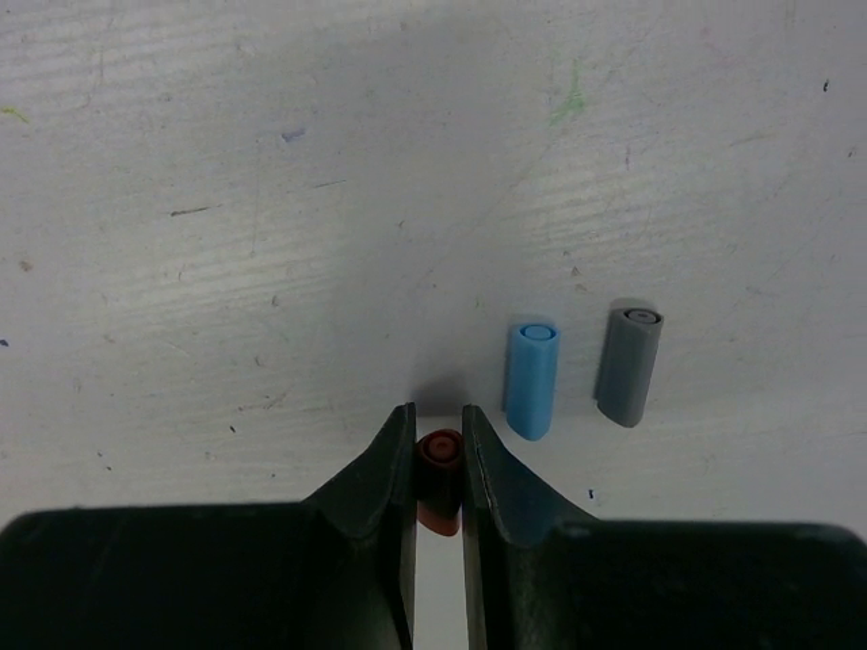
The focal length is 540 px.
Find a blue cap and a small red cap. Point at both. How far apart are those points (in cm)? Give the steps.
Blue cap: pixel (530, 378), depth ≈ 13.9 cm
Small red cap: pixel (439, 461), depth ≈ 12.8 cm
Difference across the image ≈ 3.0 cm
Depth difference = 13.9 - 12.8 = 1.1 cm
Straight-line distance = sqrt(difference across the image^2 + depth difference^2) = sqrt(3.0^2 + 1.1^2) = 3.2 cm
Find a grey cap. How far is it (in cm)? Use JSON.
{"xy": [630, 363], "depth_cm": 13.7}
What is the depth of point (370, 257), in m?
0.13
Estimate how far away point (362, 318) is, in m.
0.14
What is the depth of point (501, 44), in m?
0.11
